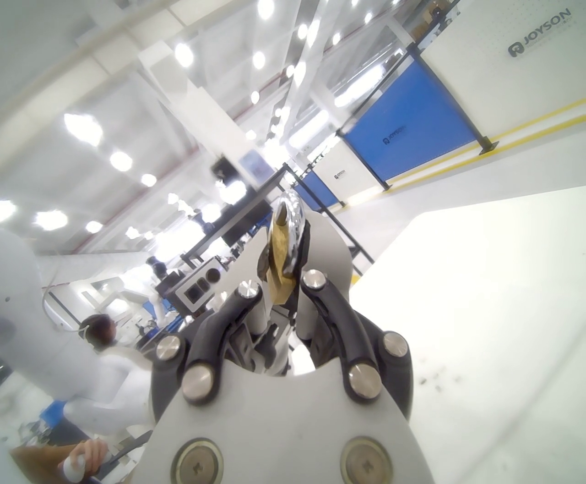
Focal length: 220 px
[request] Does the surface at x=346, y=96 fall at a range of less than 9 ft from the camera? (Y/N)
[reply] N
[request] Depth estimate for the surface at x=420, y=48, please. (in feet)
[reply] roughly 5.7 ft
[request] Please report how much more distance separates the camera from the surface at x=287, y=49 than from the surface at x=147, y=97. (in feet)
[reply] roughly 4.1 ft
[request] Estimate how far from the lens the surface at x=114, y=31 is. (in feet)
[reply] roughly 9.1 ft
